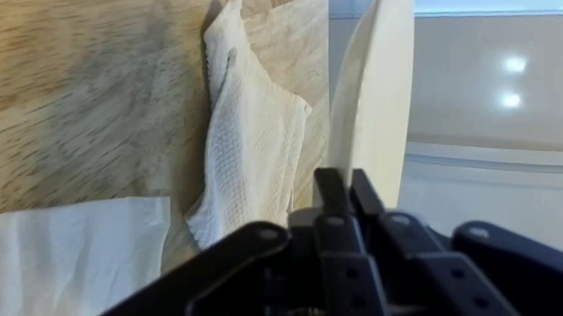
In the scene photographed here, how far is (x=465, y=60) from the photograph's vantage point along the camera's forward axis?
1345mm

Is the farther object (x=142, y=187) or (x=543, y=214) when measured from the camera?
(x=543, y=214)

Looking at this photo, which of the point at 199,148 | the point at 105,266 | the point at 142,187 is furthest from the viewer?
the point at 199,148

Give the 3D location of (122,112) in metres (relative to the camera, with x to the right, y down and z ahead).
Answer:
(-0.084, -0.024, 0.247)

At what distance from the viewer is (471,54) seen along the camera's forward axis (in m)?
1.337

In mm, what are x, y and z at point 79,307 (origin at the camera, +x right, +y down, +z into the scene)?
(-94, 69, 221)

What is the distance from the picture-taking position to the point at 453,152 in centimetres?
143.0

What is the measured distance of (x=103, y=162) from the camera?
0.237 metres

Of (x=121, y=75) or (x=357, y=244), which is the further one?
(x=121, y=75)

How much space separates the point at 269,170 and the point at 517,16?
114.9 centimetres

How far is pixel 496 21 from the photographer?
129.9cm

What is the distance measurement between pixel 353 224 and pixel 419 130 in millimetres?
1367

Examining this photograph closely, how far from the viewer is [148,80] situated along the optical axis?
0.866ft

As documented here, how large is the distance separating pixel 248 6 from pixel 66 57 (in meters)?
0.197

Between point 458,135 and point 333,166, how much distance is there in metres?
1.334

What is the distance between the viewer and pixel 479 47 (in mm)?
1327

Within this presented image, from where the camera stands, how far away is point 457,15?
4.324ft
